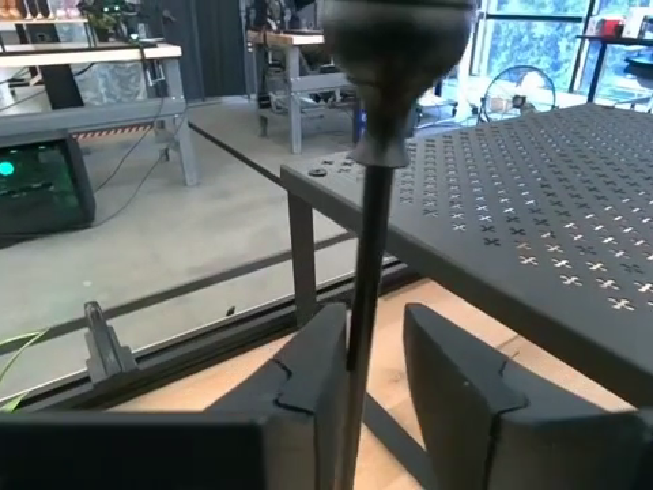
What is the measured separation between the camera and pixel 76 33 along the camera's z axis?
276.7 centimetres

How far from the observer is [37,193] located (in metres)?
2.412

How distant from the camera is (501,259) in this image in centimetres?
16.4

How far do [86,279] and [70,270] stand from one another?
148 millimetres

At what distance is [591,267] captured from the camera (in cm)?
15.8

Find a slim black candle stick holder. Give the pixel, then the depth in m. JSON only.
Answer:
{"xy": [370, 234], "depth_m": 0.085}

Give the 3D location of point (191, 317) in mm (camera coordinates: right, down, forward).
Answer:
(-546, 294, 1788)

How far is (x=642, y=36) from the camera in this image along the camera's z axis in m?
3.595

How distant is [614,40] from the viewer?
3622 millimetres

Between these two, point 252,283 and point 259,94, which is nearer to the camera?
point 252,283

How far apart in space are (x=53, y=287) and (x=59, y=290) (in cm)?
3.5

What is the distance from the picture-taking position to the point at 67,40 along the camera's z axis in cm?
274.6

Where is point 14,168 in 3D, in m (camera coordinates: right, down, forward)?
(-1.629, -0.401, 2.324)

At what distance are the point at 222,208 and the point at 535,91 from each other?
133.80 inches

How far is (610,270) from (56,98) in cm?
375.6

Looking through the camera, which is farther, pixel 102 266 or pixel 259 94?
pixel 259 94

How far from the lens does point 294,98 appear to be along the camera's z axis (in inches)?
137.41

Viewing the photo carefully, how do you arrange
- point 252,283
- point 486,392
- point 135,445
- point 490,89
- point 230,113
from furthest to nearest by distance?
point 230,113 → point 490,89 → point 252,283 → point 486,392 → point 135,445
